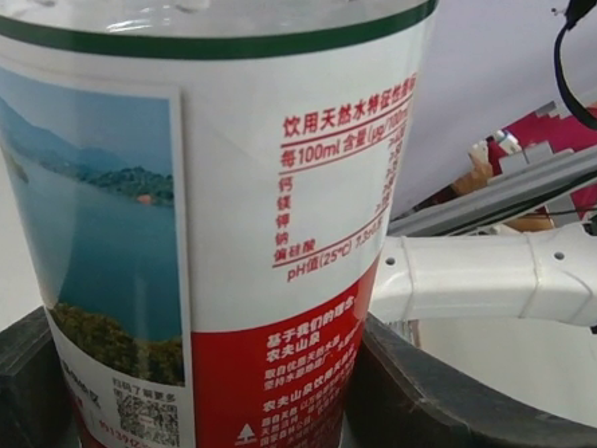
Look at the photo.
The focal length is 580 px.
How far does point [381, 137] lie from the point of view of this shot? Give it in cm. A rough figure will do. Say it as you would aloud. eight centimetres
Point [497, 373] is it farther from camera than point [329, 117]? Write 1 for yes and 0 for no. 1
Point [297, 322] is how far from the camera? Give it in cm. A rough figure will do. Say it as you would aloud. nine centimetres
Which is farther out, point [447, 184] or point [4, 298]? point [447, 184]
